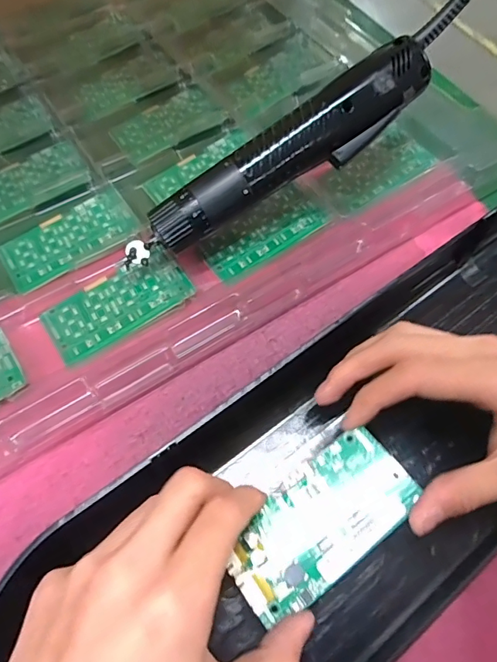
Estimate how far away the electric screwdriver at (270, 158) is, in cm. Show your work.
Edges: (146, 251), (426, 54)
Real size across the view ≈ 21.3 cm
Size in pixels = √((426 − 146)² + (251 − 54)²) = 342 px
Focal length ≈ 470 px
Depth = focal length × real size / size in pixels = 470 × 21.3 / 342 = 29.3 cm
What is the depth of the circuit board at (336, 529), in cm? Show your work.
Edges: (242, 595), (394, 457)
Real size across the view ≈ 9.8 cm
Size in pixels = √((394 − 242)² + (595 − 457)²) = 205 px
Depth = focal length × real size / size in pixels = 470 × 9.8 / 205 = 22.5 cm
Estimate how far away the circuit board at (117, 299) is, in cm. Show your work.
Edges: (53, 343), (183, 271)
Real size across the view ≈ 9.7 cm
Size in pixels = √((183 − 53)² + (343 − 271)²) = 149 px
Depth = focal length × real size / size in pixels = 470 × 9.7 / 149 = 30.6 cm
